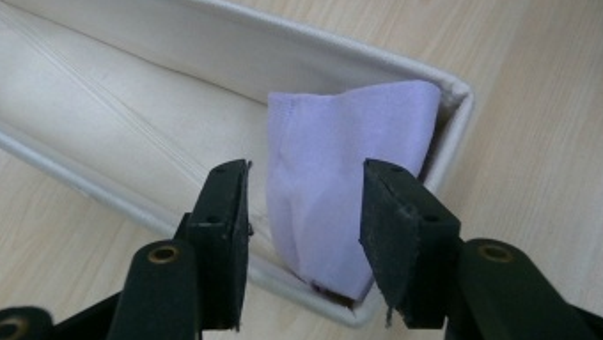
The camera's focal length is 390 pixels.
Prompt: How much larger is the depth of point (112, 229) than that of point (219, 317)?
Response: Roughly 17.5 centimeters

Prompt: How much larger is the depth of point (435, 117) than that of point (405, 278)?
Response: Roughly 6.8 centimeters

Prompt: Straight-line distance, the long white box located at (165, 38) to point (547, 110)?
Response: Roughly 23.9 centimeters

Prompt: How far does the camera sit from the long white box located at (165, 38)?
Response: Roughly 22.5 centimeters

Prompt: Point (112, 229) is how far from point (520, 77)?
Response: Roughly 28.7 centimeters

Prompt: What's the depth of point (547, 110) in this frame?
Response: Roughly 24.8 centimeters

